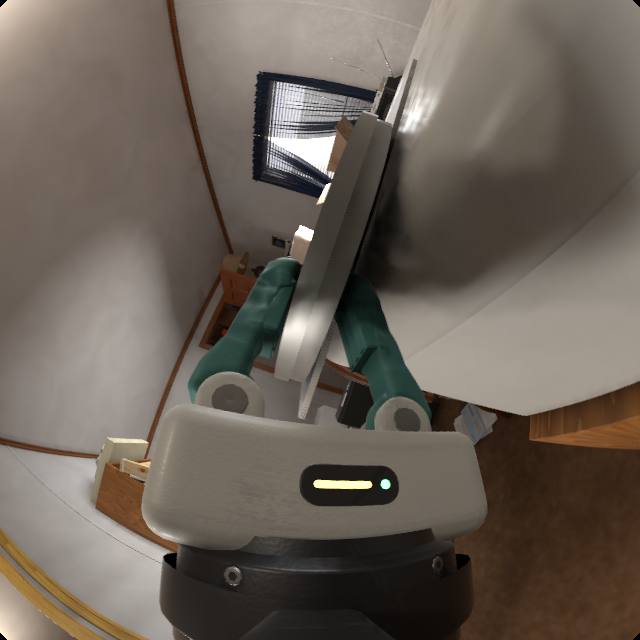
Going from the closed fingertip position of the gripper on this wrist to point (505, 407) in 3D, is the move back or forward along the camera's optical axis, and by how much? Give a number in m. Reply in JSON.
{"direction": "forward", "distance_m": 0.120}

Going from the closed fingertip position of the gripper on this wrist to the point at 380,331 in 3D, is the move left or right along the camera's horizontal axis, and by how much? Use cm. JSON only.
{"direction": "right", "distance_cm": 2.4}

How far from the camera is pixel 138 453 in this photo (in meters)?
1.377

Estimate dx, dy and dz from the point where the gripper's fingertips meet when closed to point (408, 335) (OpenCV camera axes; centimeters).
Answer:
(5.6, 2.5, 3.8)

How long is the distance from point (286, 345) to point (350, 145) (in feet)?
0.272

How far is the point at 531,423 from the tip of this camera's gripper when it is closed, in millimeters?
337

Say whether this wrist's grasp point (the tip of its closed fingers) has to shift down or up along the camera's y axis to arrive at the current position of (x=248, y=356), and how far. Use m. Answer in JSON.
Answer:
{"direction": "down", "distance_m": 0.026}

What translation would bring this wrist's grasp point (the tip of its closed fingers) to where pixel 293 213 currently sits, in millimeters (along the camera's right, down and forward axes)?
(-277, -1103, 2551)

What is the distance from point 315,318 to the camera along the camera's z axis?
0.100 metres

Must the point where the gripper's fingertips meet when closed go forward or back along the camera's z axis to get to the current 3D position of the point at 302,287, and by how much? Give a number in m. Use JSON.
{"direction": "back", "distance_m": 0.029}

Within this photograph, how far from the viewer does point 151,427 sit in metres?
2.464

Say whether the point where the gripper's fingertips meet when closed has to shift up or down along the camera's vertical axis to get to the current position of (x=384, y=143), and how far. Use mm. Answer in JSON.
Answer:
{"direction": "up", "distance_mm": 57}

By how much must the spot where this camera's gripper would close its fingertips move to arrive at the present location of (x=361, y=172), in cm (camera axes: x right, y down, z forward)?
(1.6, -3.8, -3.5)

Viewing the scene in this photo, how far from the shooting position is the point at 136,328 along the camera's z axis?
6.709 feet

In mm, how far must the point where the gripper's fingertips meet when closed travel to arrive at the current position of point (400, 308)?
47

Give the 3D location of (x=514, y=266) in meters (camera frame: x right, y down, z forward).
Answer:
(0.078, -0.021, 0.087)

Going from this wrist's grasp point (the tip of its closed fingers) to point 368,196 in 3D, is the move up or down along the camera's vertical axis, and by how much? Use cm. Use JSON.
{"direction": "up", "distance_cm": 2.8}

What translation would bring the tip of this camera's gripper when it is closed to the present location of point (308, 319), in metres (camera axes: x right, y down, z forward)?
(-0.003, 0.015, -0.023)
